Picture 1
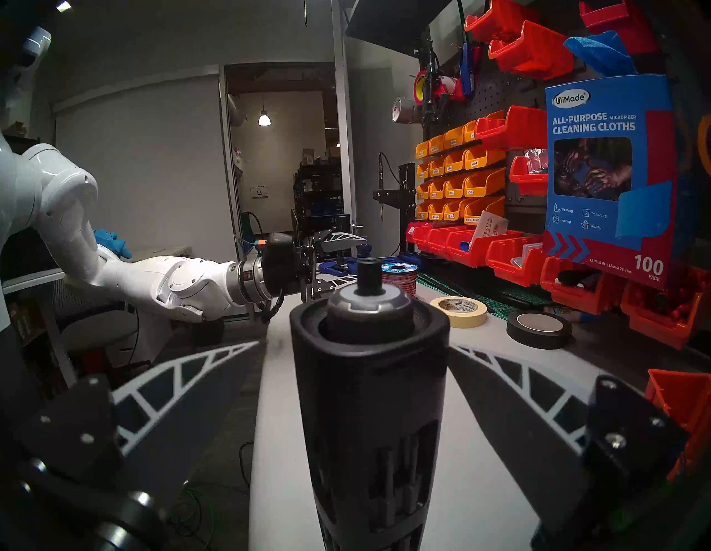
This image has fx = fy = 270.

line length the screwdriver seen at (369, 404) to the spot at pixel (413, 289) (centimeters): 57.0
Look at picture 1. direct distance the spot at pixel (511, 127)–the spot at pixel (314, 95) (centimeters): 448.5
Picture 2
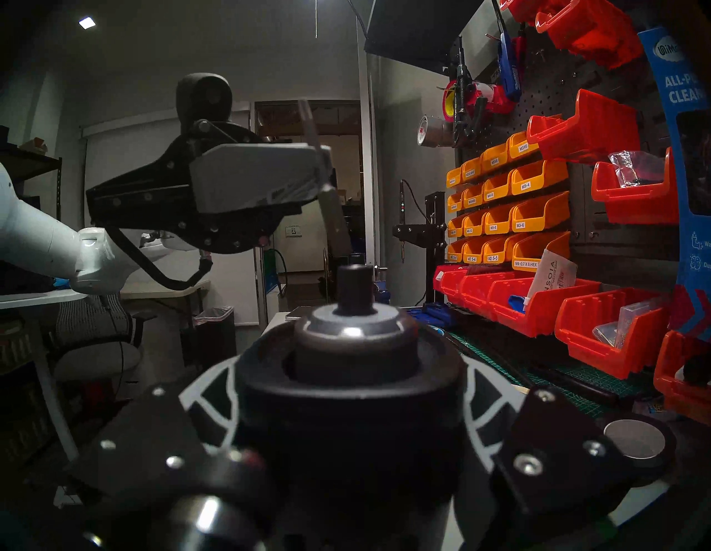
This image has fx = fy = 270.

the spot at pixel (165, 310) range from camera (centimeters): 206.0
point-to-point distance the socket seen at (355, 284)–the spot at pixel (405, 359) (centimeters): 2.4
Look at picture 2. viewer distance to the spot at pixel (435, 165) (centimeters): 124.8
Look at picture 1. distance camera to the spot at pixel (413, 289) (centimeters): 63.7
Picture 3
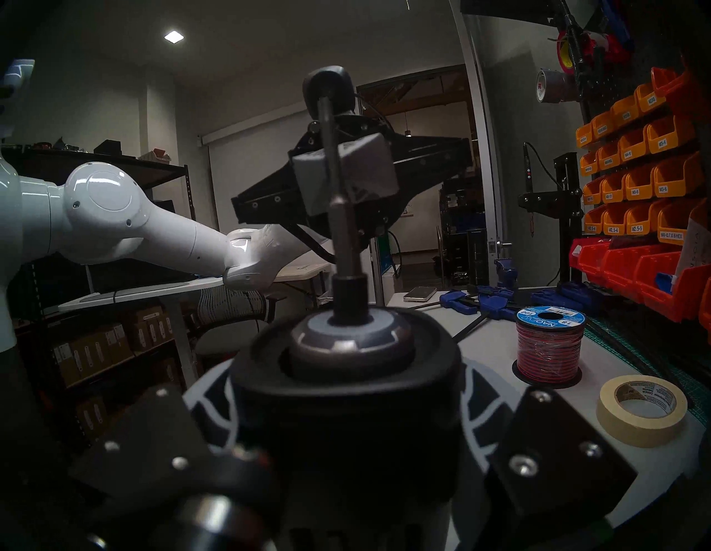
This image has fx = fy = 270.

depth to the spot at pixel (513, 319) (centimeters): 55.8
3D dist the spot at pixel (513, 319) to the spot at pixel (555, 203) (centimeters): 31.1
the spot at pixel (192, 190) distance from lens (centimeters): 274.9
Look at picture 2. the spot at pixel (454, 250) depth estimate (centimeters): 80.9
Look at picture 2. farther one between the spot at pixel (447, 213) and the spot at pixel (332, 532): spot at pixel (447, 213)
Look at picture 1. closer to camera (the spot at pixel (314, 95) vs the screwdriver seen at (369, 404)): screwdriver seen at (369, 404)
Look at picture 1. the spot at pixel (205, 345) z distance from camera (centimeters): 235.1
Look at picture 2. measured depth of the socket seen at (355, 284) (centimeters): 7.3
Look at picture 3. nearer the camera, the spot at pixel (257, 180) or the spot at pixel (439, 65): spot at pixel (439, 65)
